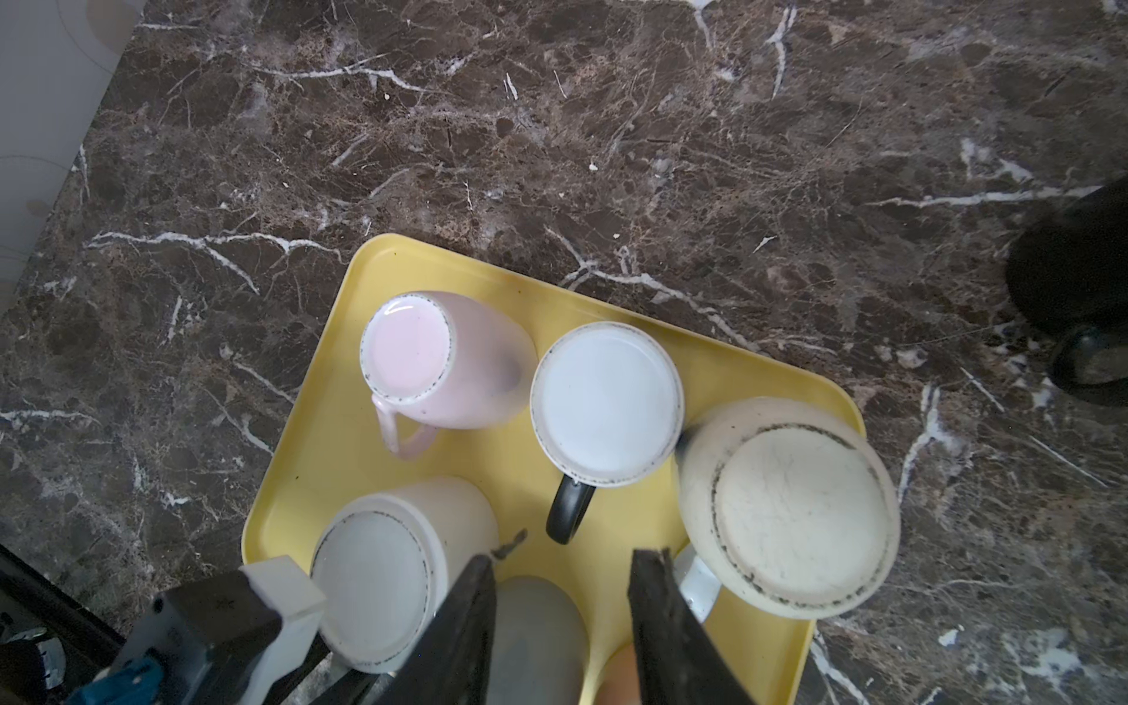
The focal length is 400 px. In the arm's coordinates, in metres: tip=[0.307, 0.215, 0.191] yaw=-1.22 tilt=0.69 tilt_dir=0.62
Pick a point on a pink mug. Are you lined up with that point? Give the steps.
Pink mug: at (448, 358)
Going straight down, the gripper lands at: (616, 482)
Gap right in the image ≈ -0.071 m
Gap up in the image ≈ 0.064 m
Image right, in the arm's axes = (cos(yaw), sin(yaw)) = (cos(-1.22), sin(-1.22)) = (0.344, -0.939)
Image up, in the arm's axes = (-sin(yaw), cos(yaw)) = (0.939, 0.344)
Move = gap right × image right + gap up × image up = -0.071 × (0.344, -0.939) + 0.064 × (0.939, 0.344) = (0.036, 0.089) m
New position = tip + move = (0.307, 0.215) + (0.036, 0.089) = (0.343, 0.304) m
Distance to move = √(0.036² + 0.089²) = 0.096 m
Lined up (within 0.02 m)? 0.096 ≥ 0.02, so no
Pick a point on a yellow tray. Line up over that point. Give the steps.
Yellow tray: at (331, 463)
Going straight down, the gripper lands at: (616, 482)
Gap right in the image ≈ -0.222 m
Gap up in the image ≈ 0.009 m
Image right, in the arm's axes = (cos(yaw), sin(yaw)) = (cos(-1.22), sin(-1.22)) = (0.344, -0.939)
Image up, in the arm's axes = (-sin(yaw), cos(yaw)) = (0.939, 0.344)
Move = gap right × image right + gap up × image up = -0.222 × (0.344, -0.939) + 0.009 × (0.939, 0.344) = (-0.068, 0.212) m
New position = tip + move = (0.307, 0.215) + (-0.068, 0.212) = (0.239, 0.427) m
Distance to move = √((-0.068)² + 0.212²) = 0.223 m
Lined up before moving (within 0.02 m)? 0.223 ≥ 0.02, so no
